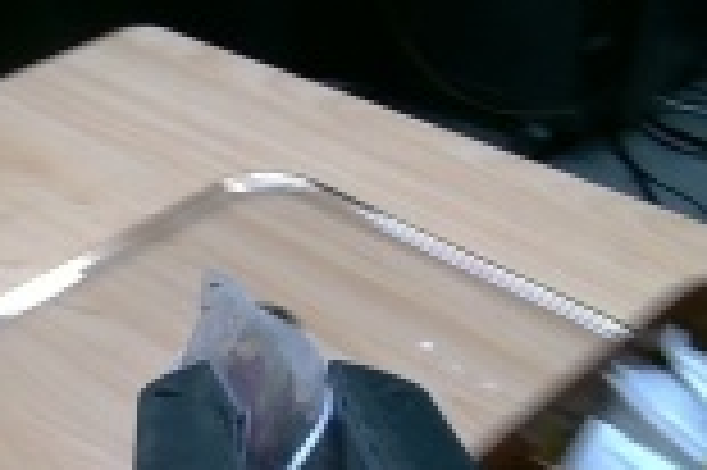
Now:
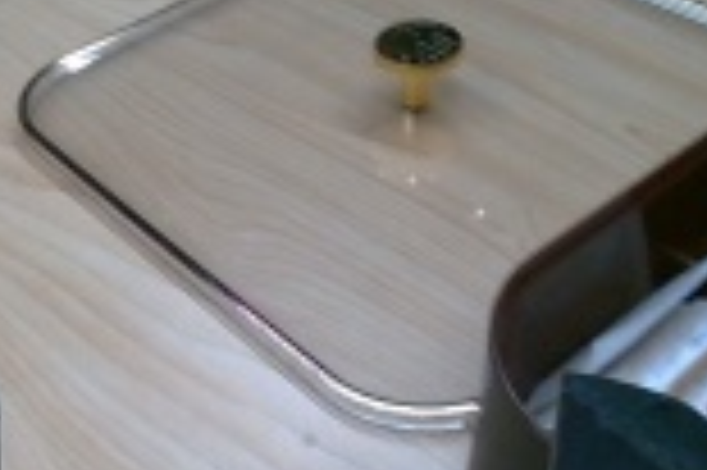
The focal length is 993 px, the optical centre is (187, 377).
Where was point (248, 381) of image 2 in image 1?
out of view
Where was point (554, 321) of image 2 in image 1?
out of view
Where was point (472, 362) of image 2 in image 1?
out of view
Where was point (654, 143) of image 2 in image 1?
[474, 414]
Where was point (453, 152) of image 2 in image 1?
hidden
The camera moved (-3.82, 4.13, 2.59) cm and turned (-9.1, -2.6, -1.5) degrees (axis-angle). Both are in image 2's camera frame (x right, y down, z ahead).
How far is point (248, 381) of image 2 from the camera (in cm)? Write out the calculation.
Match in image 1: out of view, so can't triangulate
Depth ~ 30.4 cm
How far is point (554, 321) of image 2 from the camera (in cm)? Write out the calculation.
Match in image 1: out of view, so can't triangulate
Depth ~ 24.2 cm
